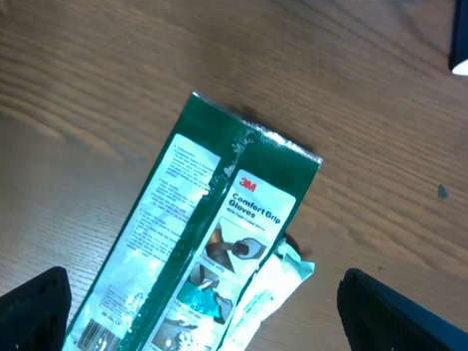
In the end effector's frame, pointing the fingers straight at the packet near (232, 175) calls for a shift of 0.028 m to the right and 0.062 m down.
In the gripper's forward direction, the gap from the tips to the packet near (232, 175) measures 0.197 m.
